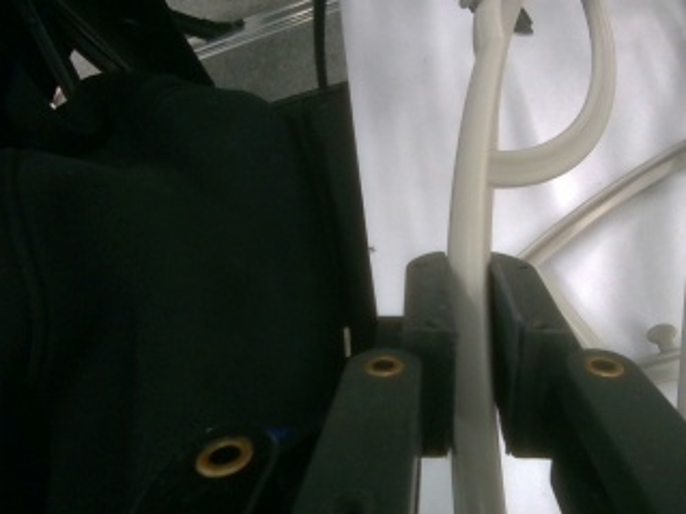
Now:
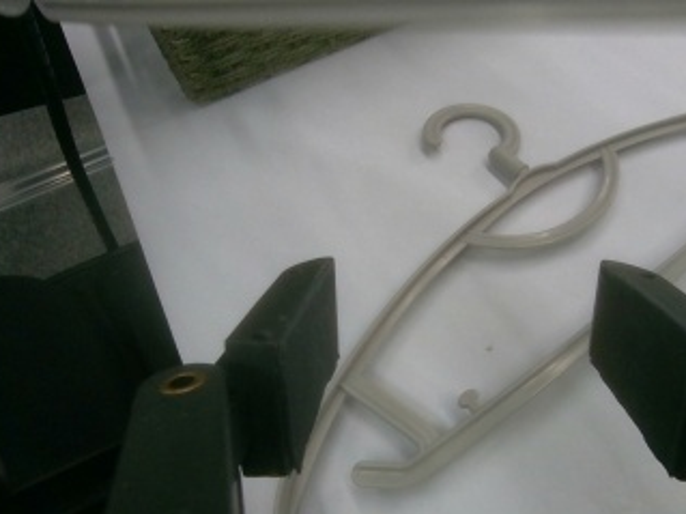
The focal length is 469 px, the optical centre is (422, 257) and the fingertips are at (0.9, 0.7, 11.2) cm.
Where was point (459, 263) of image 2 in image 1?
out of view
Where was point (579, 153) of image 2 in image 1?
out of view
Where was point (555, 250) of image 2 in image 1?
out of view
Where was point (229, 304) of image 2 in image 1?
[418, 162]
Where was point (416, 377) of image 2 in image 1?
[600, 288]
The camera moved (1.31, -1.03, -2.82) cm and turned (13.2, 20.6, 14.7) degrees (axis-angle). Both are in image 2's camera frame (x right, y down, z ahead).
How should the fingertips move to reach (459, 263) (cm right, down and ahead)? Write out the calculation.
In image 1: out of view, so can't triangulate
Depth ~ 26.8 cm
Right of the camera = (x - centre x) * depth / focal length = (459 - 422) * 26.8 / 469 = 2.1 cm
Down from the camera = (y - centre y) * depth / focal length = (263 - 257) * 26.8 / 469 = 0.3 cm
Offset = (right, down, depth) - fingertips = (2.1, 0.3, 26.8) - (0.9, 0.7, 11.2) = (1.2, -0.4, 15.6) cm
If I closed now, would that point be between the fingertips? no
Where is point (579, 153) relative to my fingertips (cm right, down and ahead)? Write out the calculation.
In image 1: out of view, so can't triangulate
Depth ~ 30.1 cm
Right of the camera = (x - centre x) * depth / focal length = (579 - 422) * 30.1 / 469 = 10.1 cm
Down from the camera = (y - centre y) * depth / focal length = (153 - 257) * 30.1 / 469 = -6.7 cm
Offset = (right, down, depth) - fingertips = (10.1, -6.7, 30.1) - (0.9, 0.7, 11.2) = (9.2, -7.4, 18.9) cm
If I closed now, would that point be between the fingertips? no
